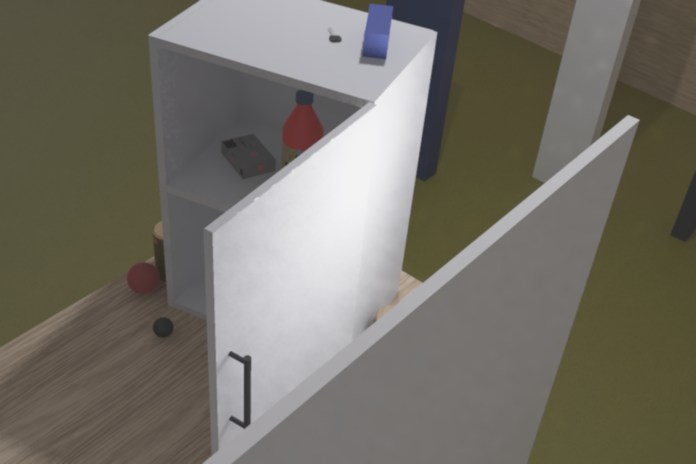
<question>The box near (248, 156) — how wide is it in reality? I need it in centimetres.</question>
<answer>8</answer>
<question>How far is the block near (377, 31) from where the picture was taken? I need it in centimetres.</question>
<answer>139</answer>
